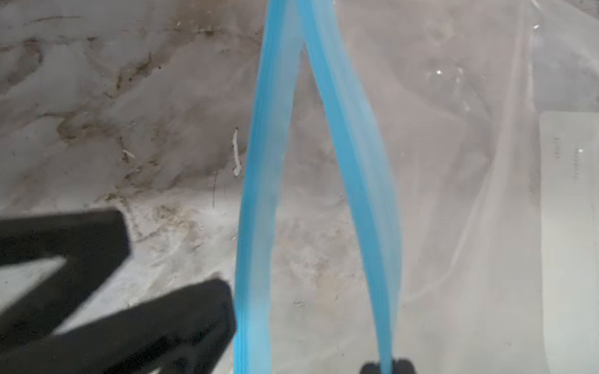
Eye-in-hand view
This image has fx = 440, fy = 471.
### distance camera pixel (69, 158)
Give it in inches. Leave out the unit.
8.0

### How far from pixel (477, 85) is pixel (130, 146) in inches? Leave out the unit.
6.1

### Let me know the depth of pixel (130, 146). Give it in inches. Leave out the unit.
7.9

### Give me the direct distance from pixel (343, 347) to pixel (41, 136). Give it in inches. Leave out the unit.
5.9

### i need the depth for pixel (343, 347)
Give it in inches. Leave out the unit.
8.0

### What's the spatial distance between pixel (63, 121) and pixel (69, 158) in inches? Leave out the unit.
0.6

